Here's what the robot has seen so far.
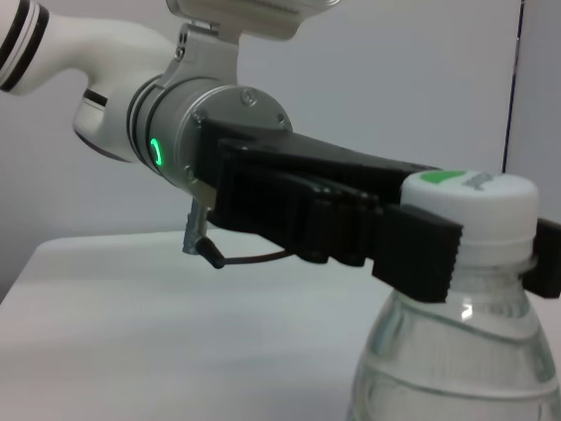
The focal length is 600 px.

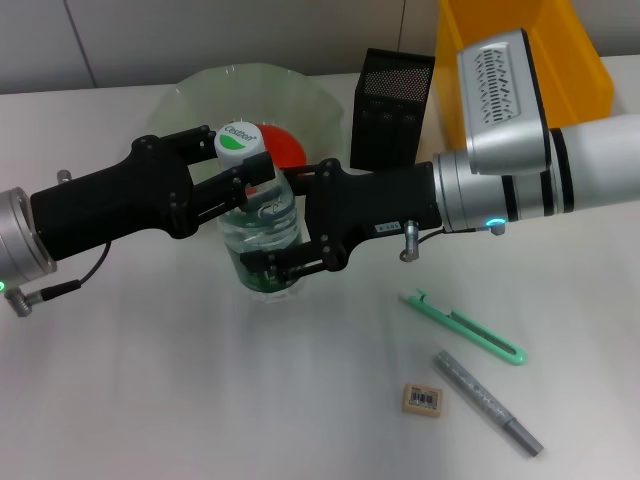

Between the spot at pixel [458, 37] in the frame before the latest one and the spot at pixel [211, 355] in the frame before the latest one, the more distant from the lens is the spot at pixel [458, 37] in the frame before the latest one.
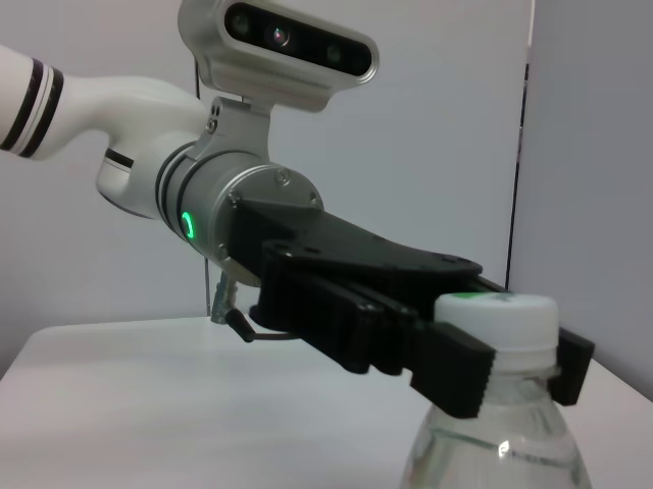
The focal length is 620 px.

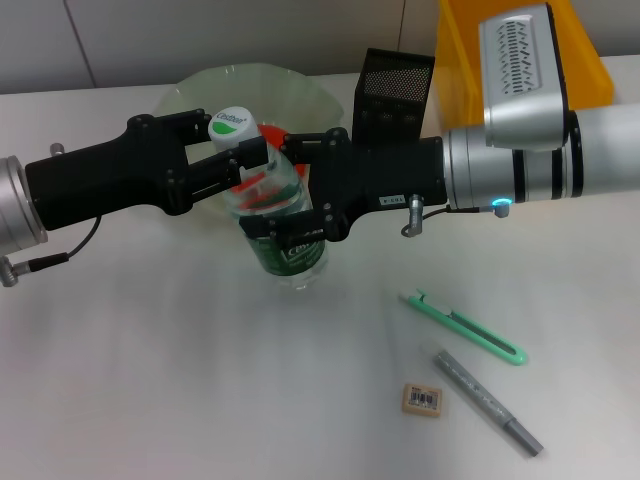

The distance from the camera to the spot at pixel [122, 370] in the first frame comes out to 49.0 centimetres.
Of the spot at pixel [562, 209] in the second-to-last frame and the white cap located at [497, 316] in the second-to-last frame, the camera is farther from the spot at pixel [562, 209] in the second-to-last frame.
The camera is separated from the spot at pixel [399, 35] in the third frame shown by 73.3 centimetres.
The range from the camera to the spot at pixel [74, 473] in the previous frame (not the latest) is 45.2 centimetres.
